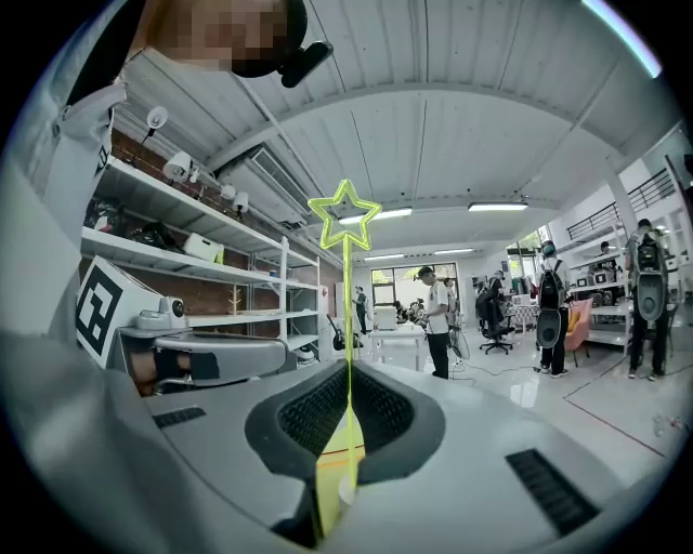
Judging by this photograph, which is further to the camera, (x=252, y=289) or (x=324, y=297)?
(x=324, y=297)

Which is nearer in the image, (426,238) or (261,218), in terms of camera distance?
(261,218)

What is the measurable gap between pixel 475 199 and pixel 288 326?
439.6cm

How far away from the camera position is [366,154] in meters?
1.82

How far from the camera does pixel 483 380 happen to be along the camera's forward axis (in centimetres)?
169.8

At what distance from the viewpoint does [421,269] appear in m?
2.04

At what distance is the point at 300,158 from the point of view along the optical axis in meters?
1.76

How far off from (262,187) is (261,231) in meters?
0.88

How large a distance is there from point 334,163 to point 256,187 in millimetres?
1093

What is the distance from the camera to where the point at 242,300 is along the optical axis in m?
2.03

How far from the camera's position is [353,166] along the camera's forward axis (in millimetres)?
2020

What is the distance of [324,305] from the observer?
3.24 meters

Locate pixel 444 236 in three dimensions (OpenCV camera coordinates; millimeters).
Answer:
(2690, -1164, 4196)

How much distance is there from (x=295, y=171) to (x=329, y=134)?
0.76m

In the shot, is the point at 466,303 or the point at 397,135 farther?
the point at 466,303

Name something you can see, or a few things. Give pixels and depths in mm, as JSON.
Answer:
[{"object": "yellow-green star stick", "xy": [347, 221], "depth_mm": 2727}]

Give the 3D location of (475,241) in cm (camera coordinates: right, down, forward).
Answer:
(369.1, -104.0, 403.7)

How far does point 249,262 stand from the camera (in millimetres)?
2161
